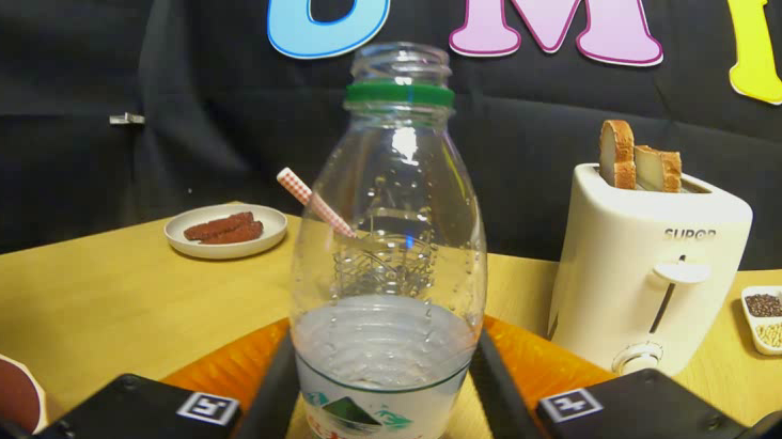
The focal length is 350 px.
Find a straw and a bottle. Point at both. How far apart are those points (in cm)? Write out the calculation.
Straw: at (325, 212), depth ~ 9.7 cm
Bottle: at (387, 288), depth ~ 9.1 cm
Difference in the image plane ~ 3.0 cm
Depth difference = 9.7 - 9.1 = 0.6 cm
Distance = sqrt(difference in the image plane**2 + depth difference**2) = sqrt(3.0**2 + 0.6**2) = 3.1 cm
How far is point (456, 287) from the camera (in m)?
0.095
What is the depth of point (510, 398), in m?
0.075
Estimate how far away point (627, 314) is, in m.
0.158
